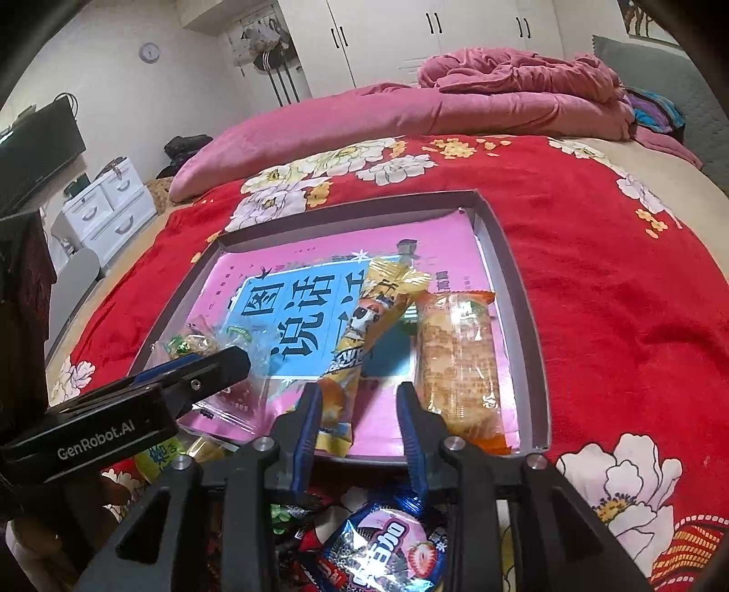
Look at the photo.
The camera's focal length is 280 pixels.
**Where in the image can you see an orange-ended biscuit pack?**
[455, 359]

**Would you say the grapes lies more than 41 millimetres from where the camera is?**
not visible

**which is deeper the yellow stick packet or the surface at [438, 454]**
the yellow stick packet

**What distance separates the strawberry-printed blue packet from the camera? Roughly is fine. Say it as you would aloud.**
eighty-seven millimetres

